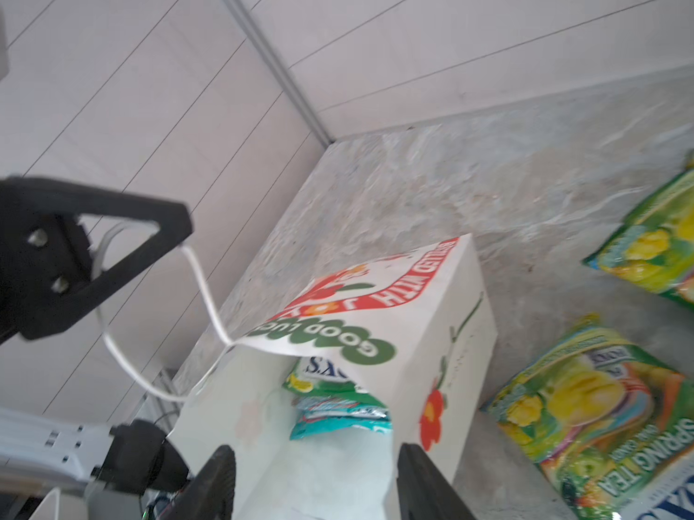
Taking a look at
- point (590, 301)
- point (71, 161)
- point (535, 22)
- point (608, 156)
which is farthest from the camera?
point (71, 161)

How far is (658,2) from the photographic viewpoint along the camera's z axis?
16.64 inches

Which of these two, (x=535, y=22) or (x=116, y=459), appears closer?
(x=116, y=459)

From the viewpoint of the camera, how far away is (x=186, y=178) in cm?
70.9

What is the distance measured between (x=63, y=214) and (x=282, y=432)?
286mm

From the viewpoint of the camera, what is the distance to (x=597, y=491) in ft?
0.754

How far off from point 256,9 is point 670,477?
919 millimetres

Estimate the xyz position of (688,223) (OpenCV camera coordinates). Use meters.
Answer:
(0.282, -0.027, 0.296)

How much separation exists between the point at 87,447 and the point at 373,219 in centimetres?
53.4

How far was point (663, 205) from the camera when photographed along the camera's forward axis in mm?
314

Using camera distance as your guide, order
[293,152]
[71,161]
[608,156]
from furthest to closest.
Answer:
[293,152] > [71,161] > [608,156]

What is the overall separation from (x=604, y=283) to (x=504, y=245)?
107 mm

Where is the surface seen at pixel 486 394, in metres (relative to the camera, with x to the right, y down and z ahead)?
(0.141, 0.130, 0.327)

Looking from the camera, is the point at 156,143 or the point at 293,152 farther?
the point at 293,152

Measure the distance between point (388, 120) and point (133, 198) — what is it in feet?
2.346

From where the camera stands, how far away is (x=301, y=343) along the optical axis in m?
0.168

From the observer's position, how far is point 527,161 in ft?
1.558

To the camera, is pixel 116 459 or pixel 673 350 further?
pixel 116 459

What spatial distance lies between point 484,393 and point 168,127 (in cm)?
75.5

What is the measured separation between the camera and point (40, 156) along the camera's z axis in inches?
21.34

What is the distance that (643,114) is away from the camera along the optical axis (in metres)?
0.422

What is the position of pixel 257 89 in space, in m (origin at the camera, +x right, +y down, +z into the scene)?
(-0.229, -0.394, 0.791)

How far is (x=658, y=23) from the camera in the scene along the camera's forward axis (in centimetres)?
43.5
